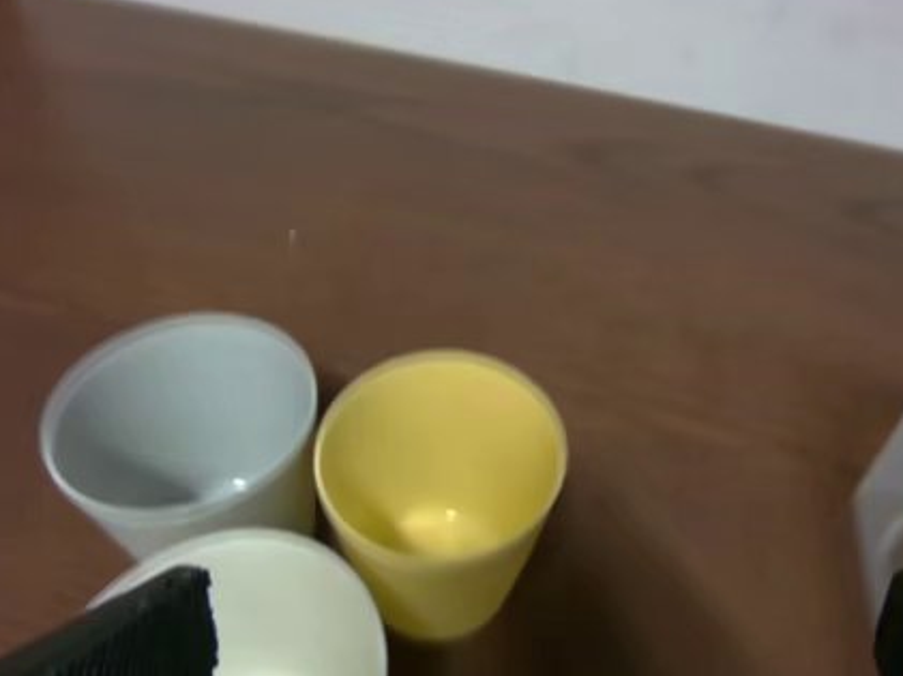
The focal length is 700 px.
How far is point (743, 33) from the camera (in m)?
0.52
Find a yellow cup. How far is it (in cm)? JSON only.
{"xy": [438, 458], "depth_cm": 27.7}
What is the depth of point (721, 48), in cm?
52.9
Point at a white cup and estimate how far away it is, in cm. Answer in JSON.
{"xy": [181, 410], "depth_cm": 25.8}
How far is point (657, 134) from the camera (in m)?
0.55
